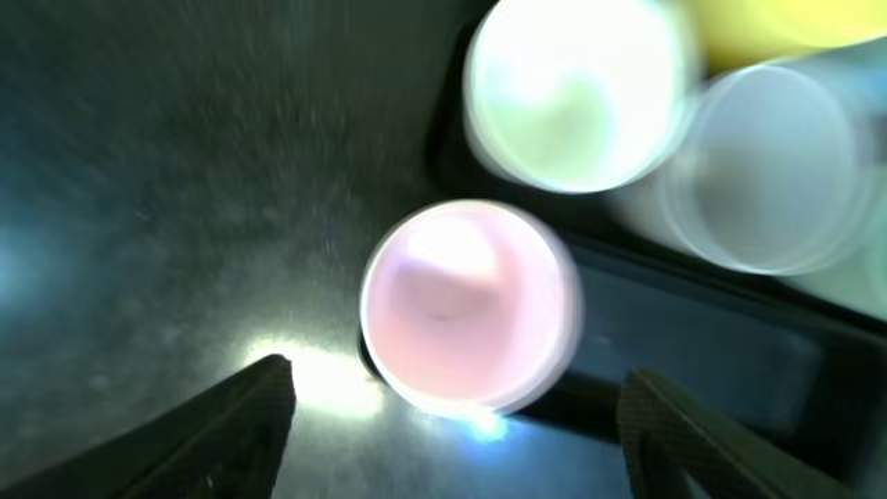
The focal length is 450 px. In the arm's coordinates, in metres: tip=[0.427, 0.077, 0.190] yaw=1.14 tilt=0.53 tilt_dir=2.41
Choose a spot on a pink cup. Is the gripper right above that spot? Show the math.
Pink cup: at (463, 365)
Going straight down, the gripper lands at: (412, 347)
Gap right in the image ~ 0.020 m
Gap up in the image ~ -0.007 m
Image right, in the arm's axes = (cos(yaw), sin(yaw)) = (cos(1.14), sin(1.14)) = (0.418, 0.909)
Image up, in the arm's axes = (-sin(yaw), cos(yaw)) = (-0.909, 0.418)
Move = gap right * image right + gap up * image up = 0.020 * (0.418, 0.909) + (-0.007) * (-0.909, 0.418) = (0.015, 0.015) m
Target = tip + move = (0.427, 0.077) + (0.015, 0.015) = (0.442, 0.092) m
Distance to move = sqrt(0.015**2 + 0.015**2) = 0.021 m
Lined up (within 0.02 m)? 0.021 >= 0.02, so no
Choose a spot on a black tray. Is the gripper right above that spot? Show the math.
Black tray: at (778, 355)
Going straight down, the gripper lands at: (412, 347)
Gap right in the image ~ 0.227 m
Gap up in the image ~ -0.019 m
Image right, in the arm's axes = (cos(yaw), sin(yaw)) = (cos(1.14), sin(1.14)) = (0.418, 0.909)
Image up, in the arm's axes = (-sin(yaw), cos(yaw)) = (-0.909, 0.418)
Move = gap right * image right + gap up * image up = 0.227 * (0.418, 0.909) + (-0.019) * (-0.909, 0.418) = (0.112, 0.198) m
Target = tip + move = (0.427, 0.077) + (0.112, 0.198) = (0.539, 0.275) m
Distance to move = sqrt(0.112**2 + 0.198**2) = 0.227 m
Lined up (within 0.02 m)? 0.227 >= 0.02, so no
